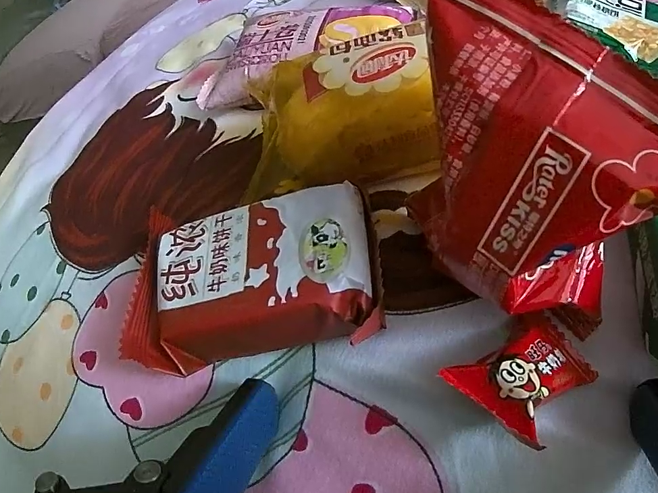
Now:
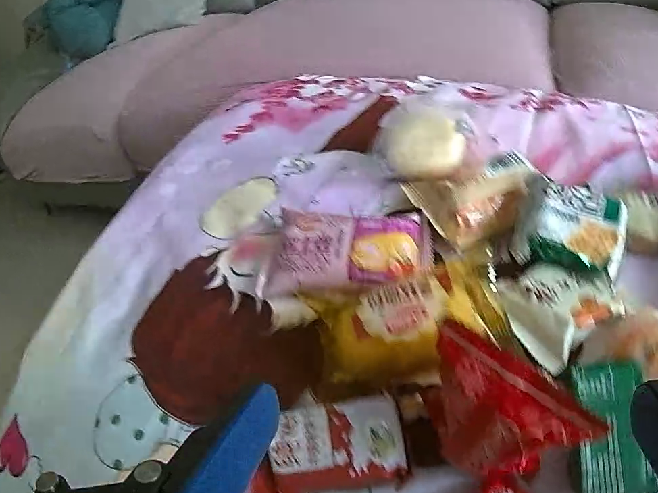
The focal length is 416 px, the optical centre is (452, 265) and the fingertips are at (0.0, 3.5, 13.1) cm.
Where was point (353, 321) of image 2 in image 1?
[306, 79]
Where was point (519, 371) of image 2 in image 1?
[583, 50]
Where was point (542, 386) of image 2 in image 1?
[629, 76]
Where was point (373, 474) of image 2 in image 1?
[308, 302]
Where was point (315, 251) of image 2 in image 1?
[275, 40]
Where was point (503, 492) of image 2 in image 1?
[548, 353]
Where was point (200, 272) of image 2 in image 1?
[142, 105]
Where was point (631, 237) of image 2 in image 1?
out of view
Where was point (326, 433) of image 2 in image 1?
[243, 242]
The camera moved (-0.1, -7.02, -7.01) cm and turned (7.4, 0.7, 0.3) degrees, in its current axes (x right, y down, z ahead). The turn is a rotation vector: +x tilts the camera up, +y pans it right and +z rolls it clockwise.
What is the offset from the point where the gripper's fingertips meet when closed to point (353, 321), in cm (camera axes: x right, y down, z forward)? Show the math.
In image 1: (306, 79)
Lens distortion: too large to triangulate
Depth by eye ≈ 19.0 cm
Right of the camera = (x − centre x) × depth / focal length = (353 − 452) × 19.0 / 416 = -4.5 cm
Down from the camera = (y − centre y) × depth / focal length = (321 − 265) × 19.0 / 416 = 2.6 cm
From the fingertips = (right, down, depth) − fingertips = (-4.5, 2.6, 19.0) − (0.0, 3.5, 13.1) = (-4.5, -0.9, 5.9) cm
Would the fingertips close on that exact spot? no
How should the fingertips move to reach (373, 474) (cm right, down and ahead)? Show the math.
In image 1: (308, 302)
Lens distortion: too large to triangulate
Depth by eye ≈ 16.3 cm
Right of the camera ≈ -3.5 cm
Down from the camera ≈ 9.1 cm
From the fingertips = (right, down, depth) − fingertips = (-3.5, 9.1, 16.3) − (0.0, 3.5, 13.1) = (-3.5, 5.6, 3.2) cm
Would the fingertips close on that exact spot? no
